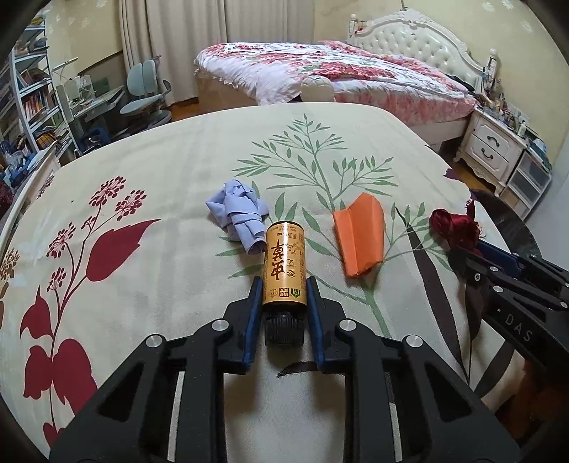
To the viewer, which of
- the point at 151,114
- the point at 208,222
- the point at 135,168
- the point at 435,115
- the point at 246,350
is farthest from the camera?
the point at 151,114

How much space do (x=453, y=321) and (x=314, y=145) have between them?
220 millimetres

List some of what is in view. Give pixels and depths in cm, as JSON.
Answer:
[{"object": "crumpled lilac cloth", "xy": [240, 217], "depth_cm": 13.7}, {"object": "folded orange paper", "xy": [359, 237], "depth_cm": 13.7}, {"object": "floral tablecloth", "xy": [171, 171], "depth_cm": 21.3}, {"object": "golden-orange bottle", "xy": [285, 265], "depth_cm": 11.4}]

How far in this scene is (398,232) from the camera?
0.157 meters

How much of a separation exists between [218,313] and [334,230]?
3.84 inches

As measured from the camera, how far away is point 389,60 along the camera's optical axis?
4.446ft

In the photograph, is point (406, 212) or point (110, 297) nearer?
point (110, 297)

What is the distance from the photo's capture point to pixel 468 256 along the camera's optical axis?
118 mm

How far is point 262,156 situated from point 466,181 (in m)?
1.835

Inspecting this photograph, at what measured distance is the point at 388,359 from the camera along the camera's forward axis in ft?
0.203

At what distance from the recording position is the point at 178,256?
0.471 ft

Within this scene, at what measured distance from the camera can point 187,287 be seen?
129 mm

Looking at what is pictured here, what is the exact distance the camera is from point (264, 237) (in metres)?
0.130

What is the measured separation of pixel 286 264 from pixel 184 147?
0.224 metres

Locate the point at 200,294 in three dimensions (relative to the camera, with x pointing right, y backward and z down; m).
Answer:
(-0.053, -0.126, 0.040)

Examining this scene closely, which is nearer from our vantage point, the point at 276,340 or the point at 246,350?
the point at 246,350

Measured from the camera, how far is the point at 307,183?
0.627 feet

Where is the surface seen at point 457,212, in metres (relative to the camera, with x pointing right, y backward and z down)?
(0.178, -0.175, -0.018)
